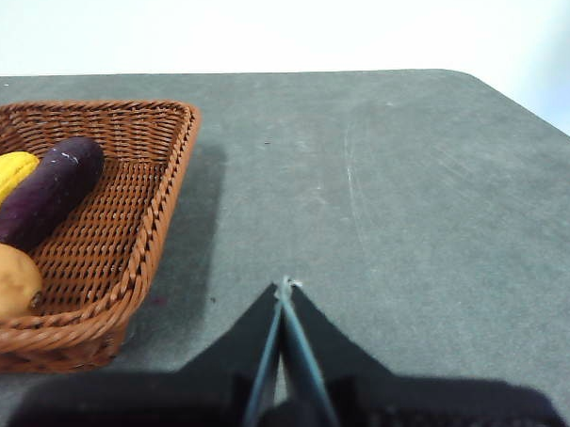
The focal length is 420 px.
Judge whether the basket at x=171, y=183 lies more than 50 centimeters away from the camera.
No
So how far away from us is the surface at x=469, y=302 in this picture? I need it in centimetres. Reply in plain English.
The surface at x=469, y=302 has a depth from the camera of 29 centimeters.
Which is further into the scene, the surface at x=488, y=272 or the surface at x=50, y=419? Reply in plain English.
Between the surface at x=488, y=272 and the surface at x=50, y=419, the object deeper in the scene is the surface at x=488, y=272.
In terms of distance from the camera, does the surface at x=19, y=25 exceed the surface at x=501, y=337?
Yes
Let me know the depth of the surface at x=367, y=92. I need it in centimetres. Reply in plain English.
From the lens, the surface at x=367, y=92 is about 66 centimeters away.
What is the distance between the camera and the surface at x=11, y=225? I need it in centimetres. Reply in plain English.
Relative to the camera, the surface at x=11, y=225 sits at a depth of 29 centimeters.
